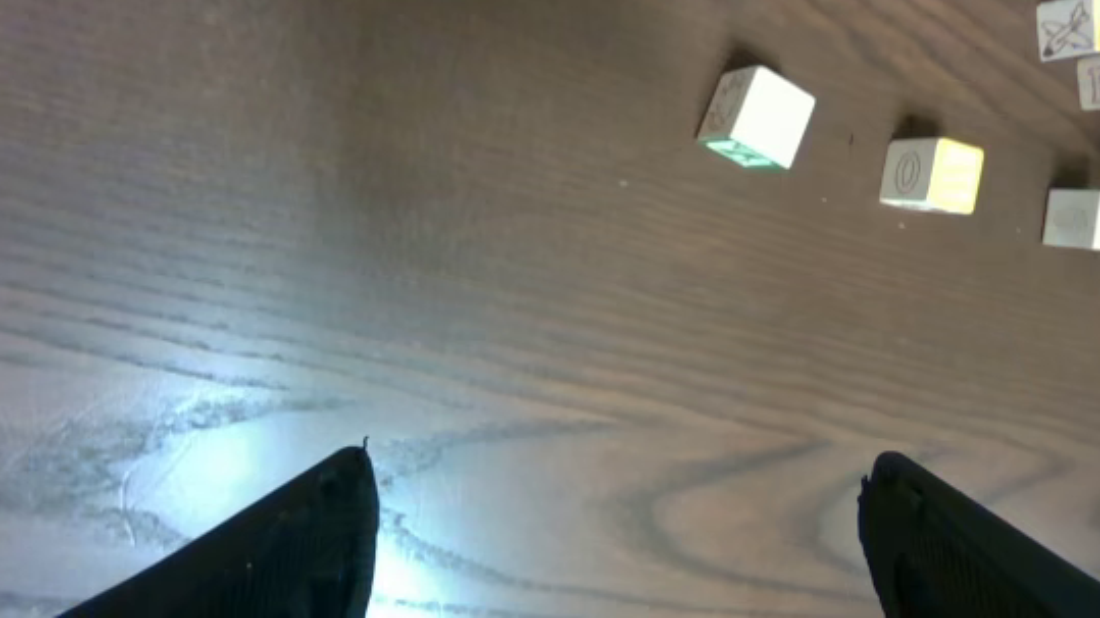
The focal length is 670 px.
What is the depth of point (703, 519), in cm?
30.1
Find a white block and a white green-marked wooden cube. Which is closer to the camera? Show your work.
White block: at (1090, 213), depth ≈ 34.1 cm
White green-marked wooden cube: at (760, 111), depth ≈ 25.2 cm
Compare the depths: 25.2 < 34.1
Closer to the camera: white green-marked wooden cube
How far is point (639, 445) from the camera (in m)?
0.284
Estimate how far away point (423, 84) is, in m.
0.234
